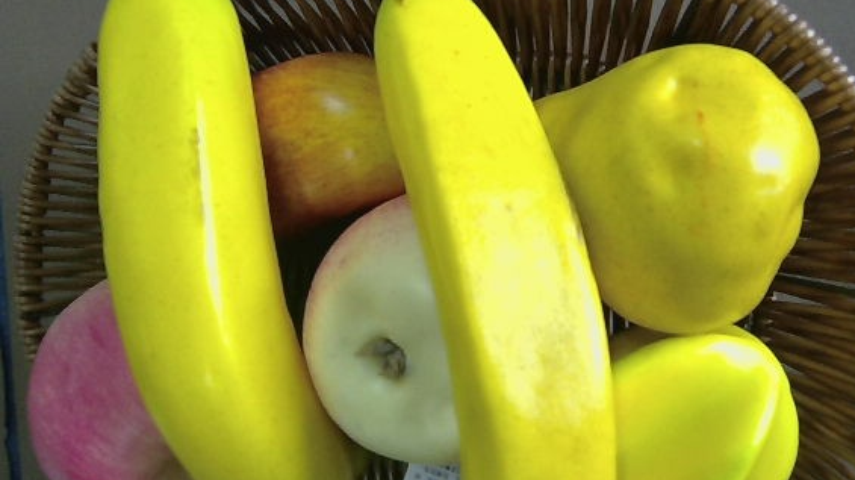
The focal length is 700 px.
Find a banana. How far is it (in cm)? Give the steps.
Position in the image: (522, 326)
Opposite edges: (431, 275), (585, 251)
Apparent size = sqrt((585 - 431)**2 + (275 - 251)**2) = 156 px
True size ~ 3.7 cm
Depth = focal length * true size / apparent size = 700 * 3.7 / 156 = 16.6 cm
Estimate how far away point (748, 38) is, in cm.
19.5
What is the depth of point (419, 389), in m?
0.19
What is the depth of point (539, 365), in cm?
15.4
